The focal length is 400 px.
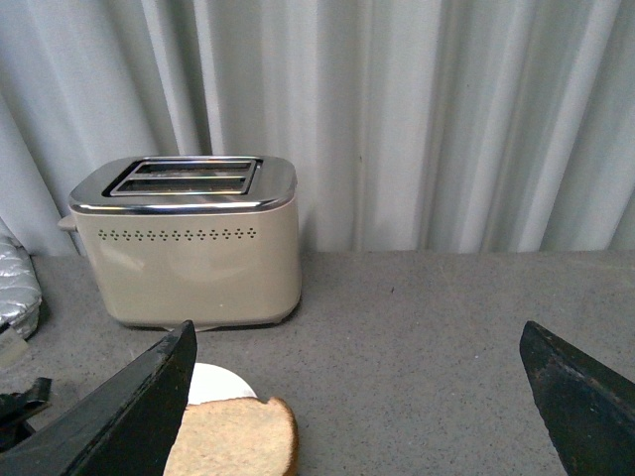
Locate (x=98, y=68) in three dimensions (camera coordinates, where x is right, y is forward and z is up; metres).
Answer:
(-0.292, 0.520, 0.232)

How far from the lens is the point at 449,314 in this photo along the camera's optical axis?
0.534 metres

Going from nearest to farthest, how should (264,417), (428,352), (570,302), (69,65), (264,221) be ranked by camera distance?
(264,417)
(264,221)
(428,352)
(69,65)
(570,302)

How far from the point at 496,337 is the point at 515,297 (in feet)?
0.327

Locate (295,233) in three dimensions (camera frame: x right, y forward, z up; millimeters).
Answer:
(-27, 474, 11)

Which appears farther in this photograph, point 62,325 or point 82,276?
point 82,276

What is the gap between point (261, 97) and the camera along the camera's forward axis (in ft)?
1.977

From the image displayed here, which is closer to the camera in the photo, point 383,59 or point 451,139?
point 383,59

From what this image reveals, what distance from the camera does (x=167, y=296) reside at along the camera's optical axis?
0.469 meters

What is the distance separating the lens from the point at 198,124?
0.603 m

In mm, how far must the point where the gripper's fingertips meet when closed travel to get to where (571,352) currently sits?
49

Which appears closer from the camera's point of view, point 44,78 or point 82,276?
point 44,78

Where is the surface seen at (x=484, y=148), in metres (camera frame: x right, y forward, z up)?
(0.249, 0.588, 0.142)

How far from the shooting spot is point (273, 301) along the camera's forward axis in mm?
488

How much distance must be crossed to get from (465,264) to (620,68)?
1.140 ft

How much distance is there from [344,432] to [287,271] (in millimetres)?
191

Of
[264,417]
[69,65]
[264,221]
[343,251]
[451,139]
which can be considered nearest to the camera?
[264,417]

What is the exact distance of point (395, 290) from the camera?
584 mm

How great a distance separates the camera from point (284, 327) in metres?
0.516

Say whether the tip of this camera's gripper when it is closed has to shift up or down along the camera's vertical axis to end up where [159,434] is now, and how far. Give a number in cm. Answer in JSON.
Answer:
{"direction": "down", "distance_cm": 1.7}

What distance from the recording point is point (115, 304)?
48.1cm

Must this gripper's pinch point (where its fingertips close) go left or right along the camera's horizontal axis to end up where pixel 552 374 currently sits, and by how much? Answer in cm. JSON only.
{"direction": "right", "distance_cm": 4.4}

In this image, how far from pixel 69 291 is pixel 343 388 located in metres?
0.440

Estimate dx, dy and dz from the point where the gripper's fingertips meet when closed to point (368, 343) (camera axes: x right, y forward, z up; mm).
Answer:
(54, 388, -102)

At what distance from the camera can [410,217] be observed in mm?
652

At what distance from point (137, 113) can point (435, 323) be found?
511 millimetres

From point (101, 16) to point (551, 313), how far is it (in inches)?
27.92
